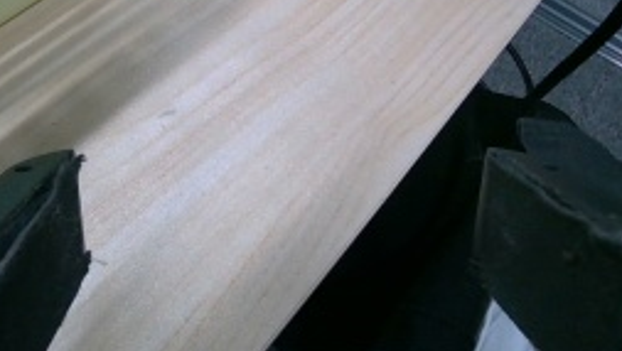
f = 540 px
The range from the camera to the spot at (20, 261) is 3 inches.
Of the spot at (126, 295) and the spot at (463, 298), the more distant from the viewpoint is the spot at (463, 298).
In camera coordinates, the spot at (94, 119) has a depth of 5 inches.
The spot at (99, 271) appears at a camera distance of 5 inches.
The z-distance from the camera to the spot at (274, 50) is 6 inches.
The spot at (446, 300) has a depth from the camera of 9 inches.
